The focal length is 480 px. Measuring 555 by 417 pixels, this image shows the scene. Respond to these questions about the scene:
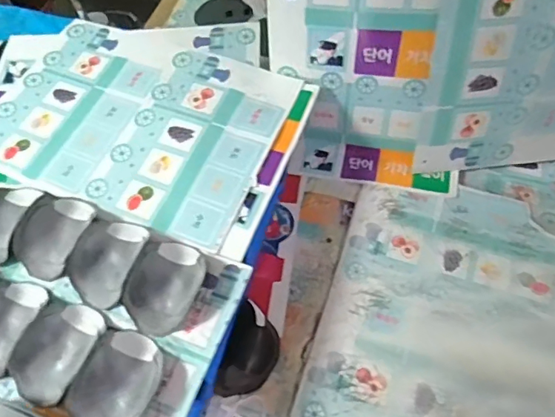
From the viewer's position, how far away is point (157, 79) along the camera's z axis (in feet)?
3.068

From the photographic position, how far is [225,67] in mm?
932

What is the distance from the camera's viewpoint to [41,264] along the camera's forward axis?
0.747 metres

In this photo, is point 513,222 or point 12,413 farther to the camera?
point 513,222

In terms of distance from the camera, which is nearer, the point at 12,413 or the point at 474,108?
the point at 12,413

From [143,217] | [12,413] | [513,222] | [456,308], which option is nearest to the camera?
[12,413]

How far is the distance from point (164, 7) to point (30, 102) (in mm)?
563

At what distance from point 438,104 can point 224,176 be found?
416mm

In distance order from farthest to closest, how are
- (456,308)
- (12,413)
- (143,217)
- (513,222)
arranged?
1. (513,222)
2. (456,308)
3. (143,217)
4. (12,413)

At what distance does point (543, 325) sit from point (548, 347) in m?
0.038

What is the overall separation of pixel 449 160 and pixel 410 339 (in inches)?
14.80

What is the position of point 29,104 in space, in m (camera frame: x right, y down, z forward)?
(-0.482, -0.201, 0.916)

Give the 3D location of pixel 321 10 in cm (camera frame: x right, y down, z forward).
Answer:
(7.4, -33.3, 80.9)

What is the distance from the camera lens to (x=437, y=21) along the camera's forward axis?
79.5 centimetres

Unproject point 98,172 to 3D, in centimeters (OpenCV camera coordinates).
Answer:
(-31.6, -6.4, 83.8)

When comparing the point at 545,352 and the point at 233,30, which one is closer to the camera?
the point at 545,352

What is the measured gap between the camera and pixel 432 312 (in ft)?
2.836

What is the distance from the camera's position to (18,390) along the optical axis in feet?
2.125

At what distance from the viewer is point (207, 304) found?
0.712 meters

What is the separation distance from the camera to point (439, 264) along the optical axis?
916 mm

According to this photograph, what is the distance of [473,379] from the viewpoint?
2.684ft

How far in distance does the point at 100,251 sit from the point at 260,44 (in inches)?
20.45

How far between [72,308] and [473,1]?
2.561ft
